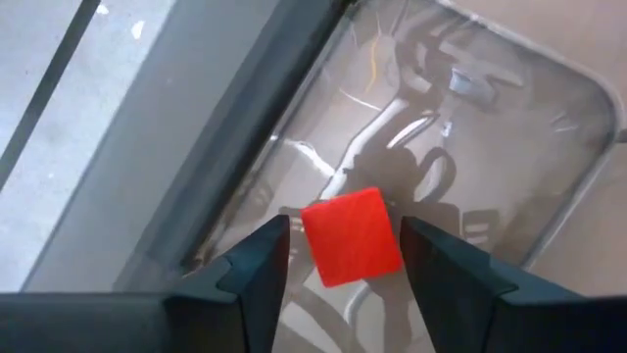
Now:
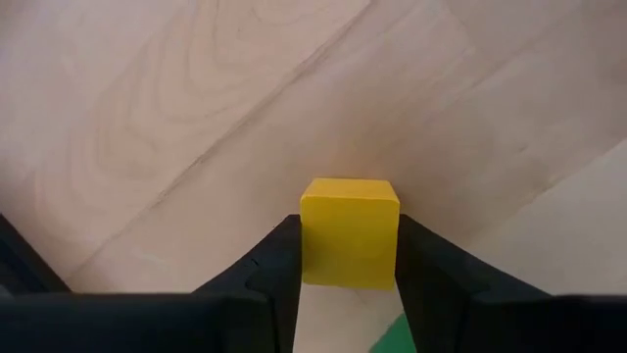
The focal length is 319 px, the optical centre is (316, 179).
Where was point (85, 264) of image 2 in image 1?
out of view
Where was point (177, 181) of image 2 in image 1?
out of view
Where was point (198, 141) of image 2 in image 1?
out of view
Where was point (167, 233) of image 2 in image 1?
out of view
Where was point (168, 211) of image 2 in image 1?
out of view
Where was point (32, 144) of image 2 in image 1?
out of view
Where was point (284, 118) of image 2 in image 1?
out of view
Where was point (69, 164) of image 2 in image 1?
out of view
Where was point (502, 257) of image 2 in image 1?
out of view
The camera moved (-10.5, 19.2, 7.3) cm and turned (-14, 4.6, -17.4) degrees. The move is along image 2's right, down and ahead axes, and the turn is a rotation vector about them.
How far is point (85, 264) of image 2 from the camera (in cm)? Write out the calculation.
Same point in image 1: out of view, so can't triangulate
Depth ≈ 14.7 cm
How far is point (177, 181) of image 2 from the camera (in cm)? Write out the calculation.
Same point in image 1: out of view, so can't triangulate
Depth ≈ 13.3 cm
